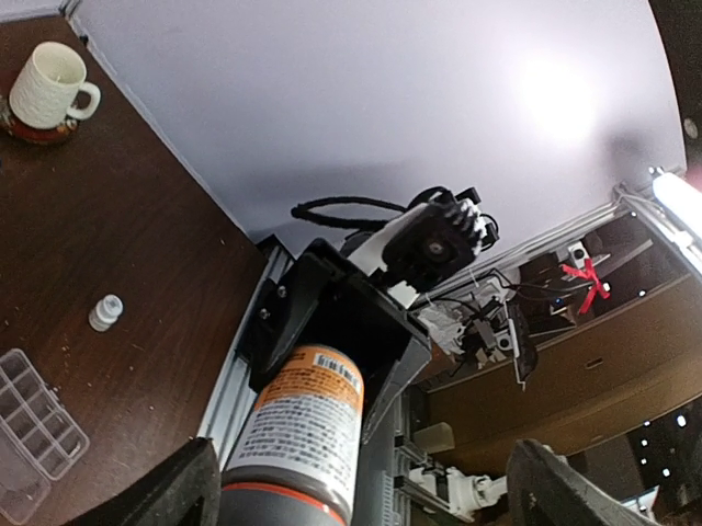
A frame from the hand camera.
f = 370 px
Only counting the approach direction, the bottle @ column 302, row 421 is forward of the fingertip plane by 1.2 in.
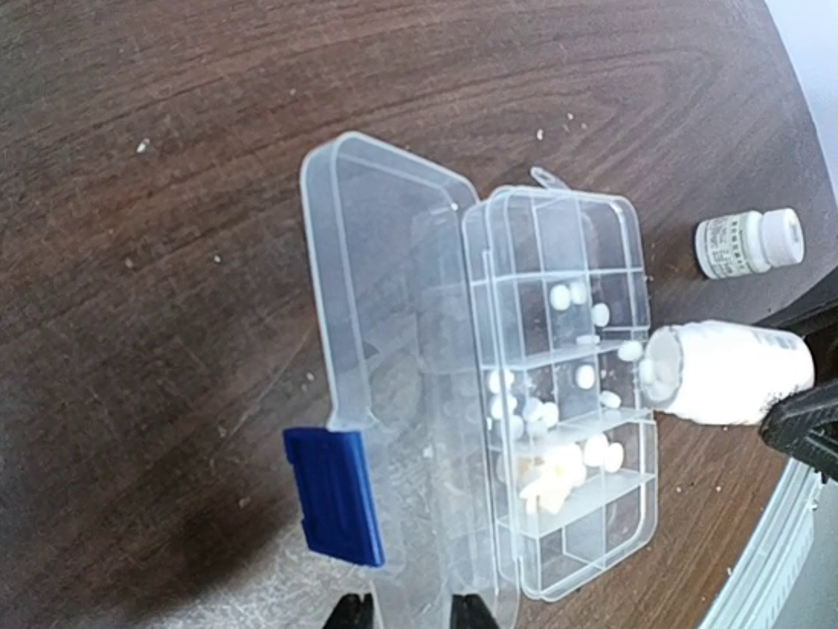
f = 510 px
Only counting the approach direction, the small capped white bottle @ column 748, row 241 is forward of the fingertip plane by 5.4 in.
